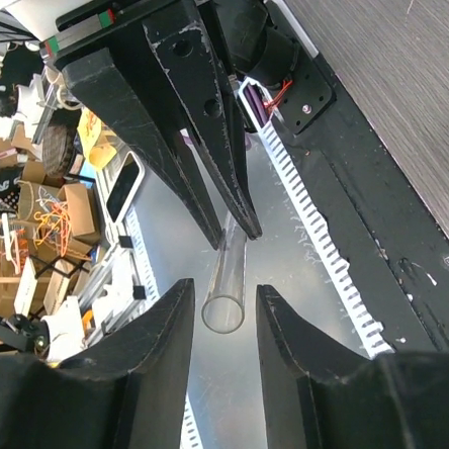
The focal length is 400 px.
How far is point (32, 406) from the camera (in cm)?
3.5
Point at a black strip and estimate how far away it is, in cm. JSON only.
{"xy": [367, 201], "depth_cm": 42.3}
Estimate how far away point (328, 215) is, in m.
0.458
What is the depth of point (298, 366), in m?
0.069
